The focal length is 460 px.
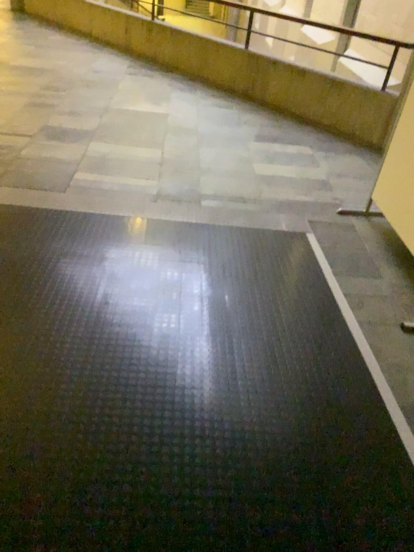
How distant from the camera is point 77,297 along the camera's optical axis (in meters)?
2.12

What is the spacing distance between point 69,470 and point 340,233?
2305mm

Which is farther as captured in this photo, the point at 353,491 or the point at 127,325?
the point at 127,325

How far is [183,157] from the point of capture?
3.84 metres

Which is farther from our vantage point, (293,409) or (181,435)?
(293,409)

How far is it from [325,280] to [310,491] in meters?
1.30

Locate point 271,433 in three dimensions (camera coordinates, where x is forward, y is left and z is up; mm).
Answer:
(1593, -226, -564)

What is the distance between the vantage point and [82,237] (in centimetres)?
260

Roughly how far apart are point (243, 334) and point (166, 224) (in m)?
1.10

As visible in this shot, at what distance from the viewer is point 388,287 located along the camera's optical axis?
2.63m

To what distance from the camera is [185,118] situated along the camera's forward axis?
15.4 ft

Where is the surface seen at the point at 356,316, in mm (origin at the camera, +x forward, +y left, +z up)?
(2328, -755, -237)

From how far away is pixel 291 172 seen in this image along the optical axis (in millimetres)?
3859

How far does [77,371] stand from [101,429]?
292 millimetres

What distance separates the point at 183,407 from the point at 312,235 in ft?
5.60

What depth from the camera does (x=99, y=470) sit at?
1.39 m

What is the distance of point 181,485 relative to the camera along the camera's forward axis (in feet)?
4.53

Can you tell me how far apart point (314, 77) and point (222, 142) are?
1425 mm

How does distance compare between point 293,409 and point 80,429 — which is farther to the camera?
point 293,409

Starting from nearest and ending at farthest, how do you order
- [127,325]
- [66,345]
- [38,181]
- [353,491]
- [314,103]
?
[353,491]
[66,345]
[127,325]
[38,181]
[314,103]

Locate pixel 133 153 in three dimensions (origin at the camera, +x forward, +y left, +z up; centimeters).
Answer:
(380, 60, 96)

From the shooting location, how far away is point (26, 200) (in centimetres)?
292

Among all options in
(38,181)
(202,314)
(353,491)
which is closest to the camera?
(353,491)
